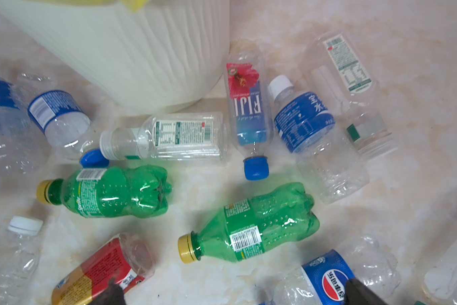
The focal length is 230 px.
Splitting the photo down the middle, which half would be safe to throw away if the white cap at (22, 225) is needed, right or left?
Right.
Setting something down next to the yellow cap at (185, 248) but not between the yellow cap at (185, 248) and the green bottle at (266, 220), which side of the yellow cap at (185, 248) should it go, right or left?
Left.
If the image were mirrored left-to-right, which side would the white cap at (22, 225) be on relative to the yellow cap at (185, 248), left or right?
Right.
